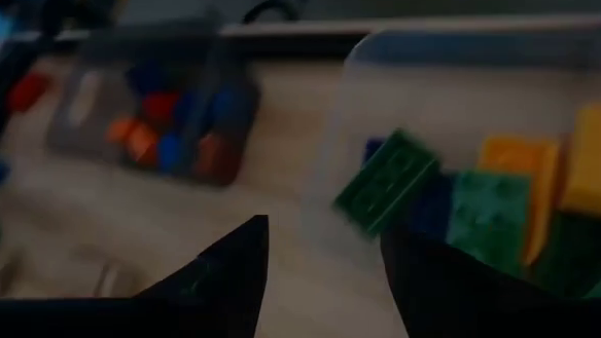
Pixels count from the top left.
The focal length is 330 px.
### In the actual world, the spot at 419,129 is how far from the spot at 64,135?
It comes to 34.4 cm.

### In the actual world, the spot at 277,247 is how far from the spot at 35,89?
It comes to 50.8 cm.

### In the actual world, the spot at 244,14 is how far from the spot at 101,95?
It comes to 137.0 cm.

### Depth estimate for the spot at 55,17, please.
Close to 50.5 cm.

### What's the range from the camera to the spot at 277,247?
It's roughly 27.9 cm from the lens.

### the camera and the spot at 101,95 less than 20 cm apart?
Nope.

